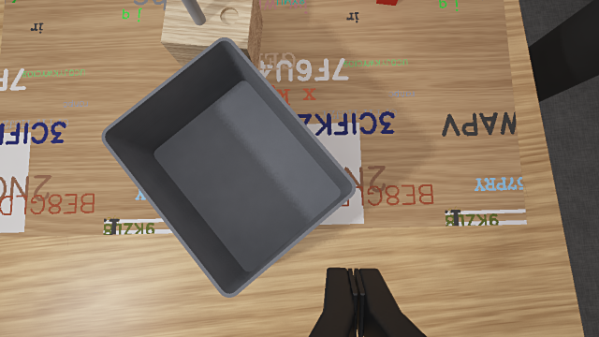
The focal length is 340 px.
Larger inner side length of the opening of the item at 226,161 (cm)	16.3
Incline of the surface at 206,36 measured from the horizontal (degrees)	0
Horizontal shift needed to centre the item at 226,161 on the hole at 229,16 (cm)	13.9
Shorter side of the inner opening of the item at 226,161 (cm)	12.8
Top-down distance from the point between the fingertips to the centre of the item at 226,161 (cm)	10.5
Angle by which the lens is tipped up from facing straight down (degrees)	7
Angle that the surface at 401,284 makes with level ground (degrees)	0
